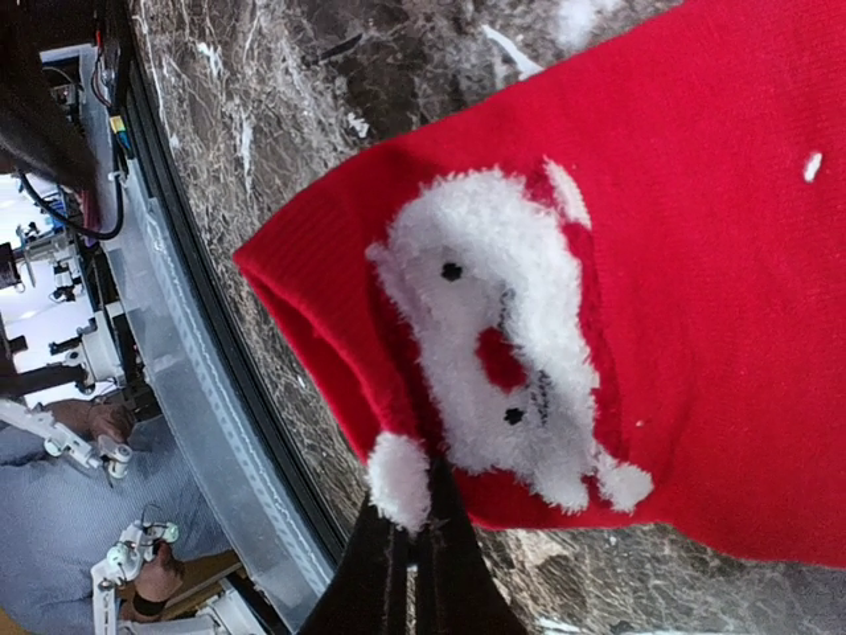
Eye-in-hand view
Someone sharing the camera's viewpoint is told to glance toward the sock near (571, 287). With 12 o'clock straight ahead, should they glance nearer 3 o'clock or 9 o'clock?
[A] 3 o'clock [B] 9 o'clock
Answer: A
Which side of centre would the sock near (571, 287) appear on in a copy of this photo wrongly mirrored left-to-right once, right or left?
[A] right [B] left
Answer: B
